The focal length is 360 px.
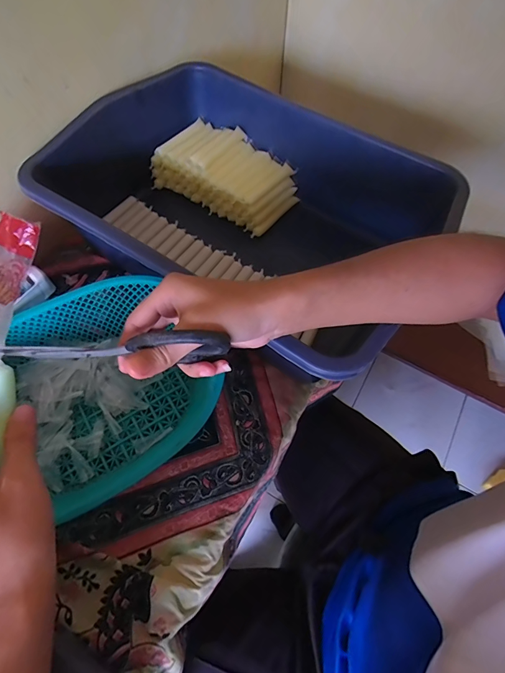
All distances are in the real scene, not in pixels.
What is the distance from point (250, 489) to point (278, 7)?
1101 millimetres

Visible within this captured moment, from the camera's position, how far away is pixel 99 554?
1.225 ft

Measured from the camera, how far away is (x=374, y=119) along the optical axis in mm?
1025

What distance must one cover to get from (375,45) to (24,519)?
1.41m

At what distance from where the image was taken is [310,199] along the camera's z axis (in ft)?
2.08

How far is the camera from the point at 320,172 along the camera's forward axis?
595 millimetres

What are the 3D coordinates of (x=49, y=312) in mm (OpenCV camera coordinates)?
(-240, -28, 428)

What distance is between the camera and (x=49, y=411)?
1.398ft

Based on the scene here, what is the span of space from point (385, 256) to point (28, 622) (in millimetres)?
346

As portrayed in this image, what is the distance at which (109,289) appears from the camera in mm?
444

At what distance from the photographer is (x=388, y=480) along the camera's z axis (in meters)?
0.54

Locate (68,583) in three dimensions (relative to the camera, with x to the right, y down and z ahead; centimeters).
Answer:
(-18.8, 25.1, 36.9)

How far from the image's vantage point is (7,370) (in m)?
0.26

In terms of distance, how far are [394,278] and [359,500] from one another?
358 mm

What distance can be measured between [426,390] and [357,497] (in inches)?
31.58

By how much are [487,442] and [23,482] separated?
1297 mm

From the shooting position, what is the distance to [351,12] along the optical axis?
108.3 centimetres

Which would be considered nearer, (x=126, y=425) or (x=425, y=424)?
(x=126, y=425)

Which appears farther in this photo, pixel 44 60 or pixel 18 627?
pixel 44 60

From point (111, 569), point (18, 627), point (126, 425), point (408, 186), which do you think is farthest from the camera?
point (408, 186)

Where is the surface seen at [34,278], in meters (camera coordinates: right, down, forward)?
(-0.271, -0.073, 0.449)

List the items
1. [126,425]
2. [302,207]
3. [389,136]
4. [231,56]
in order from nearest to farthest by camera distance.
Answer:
1. [126,425]
2. [302,207]
3. [231,56]
4. [389,136]

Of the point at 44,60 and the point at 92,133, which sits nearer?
the point at 44,60
